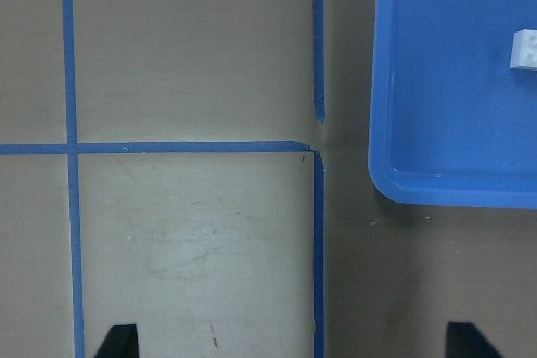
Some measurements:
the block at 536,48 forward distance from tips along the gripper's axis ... 30 centimetres.
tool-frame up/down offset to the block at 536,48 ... Up: 11 centimetres.
